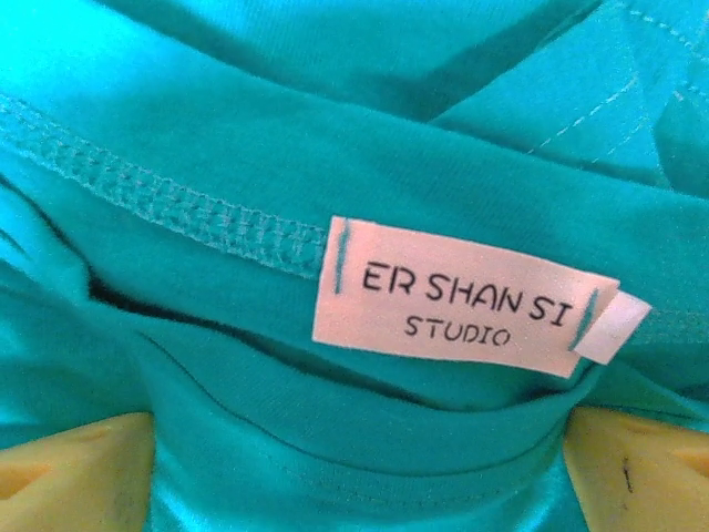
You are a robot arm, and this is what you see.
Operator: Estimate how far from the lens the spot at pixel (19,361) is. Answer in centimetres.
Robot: It's roughly 8.5cm from the lens.
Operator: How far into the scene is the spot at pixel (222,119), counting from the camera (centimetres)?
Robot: That's 7.9cm.
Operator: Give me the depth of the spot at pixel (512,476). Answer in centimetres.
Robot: Roughly 9.3cm from the viewpoint.
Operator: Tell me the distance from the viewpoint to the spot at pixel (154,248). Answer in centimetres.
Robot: 7.8cm.
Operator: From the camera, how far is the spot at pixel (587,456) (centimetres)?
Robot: Close to 8.6cm.
